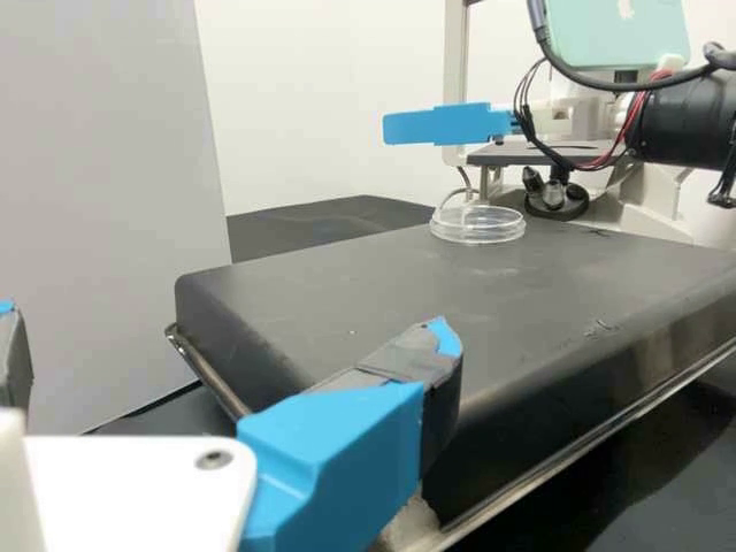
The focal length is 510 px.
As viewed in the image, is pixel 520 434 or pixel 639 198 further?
pixel 639 198

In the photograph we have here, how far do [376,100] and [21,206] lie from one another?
3.674 ft

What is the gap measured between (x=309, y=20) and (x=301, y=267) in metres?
1.095

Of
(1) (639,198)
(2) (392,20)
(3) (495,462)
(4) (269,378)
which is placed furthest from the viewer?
(2) (392,20)

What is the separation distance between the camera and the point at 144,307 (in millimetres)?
432

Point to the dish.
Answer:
(478, 222)

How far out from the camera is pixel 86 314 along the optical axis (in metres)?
0.402

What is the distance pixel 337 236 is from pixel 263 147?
0.412 meters

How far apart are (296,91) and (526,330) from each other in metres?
1.192

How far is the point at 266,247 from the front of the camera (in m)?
0.987

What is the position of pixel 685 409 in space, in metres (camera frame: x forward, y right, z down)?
(0.388, 0.238, 0.098)

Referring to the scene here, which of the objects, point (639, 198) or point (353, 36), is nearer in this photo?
point (639, 198)

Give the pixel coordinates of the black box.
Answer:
[483,334]

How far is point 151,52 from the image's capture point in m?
0.392

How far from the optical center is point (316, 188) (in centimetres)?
142.7

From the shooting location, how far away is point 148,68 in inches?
15.48

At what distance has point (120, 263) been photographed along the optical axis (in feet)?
1.347

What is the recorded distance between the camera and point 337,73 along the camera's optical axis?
1.373m

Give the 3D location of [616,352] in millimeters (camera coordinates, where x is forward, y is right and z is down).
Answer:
(257, 124, 37)
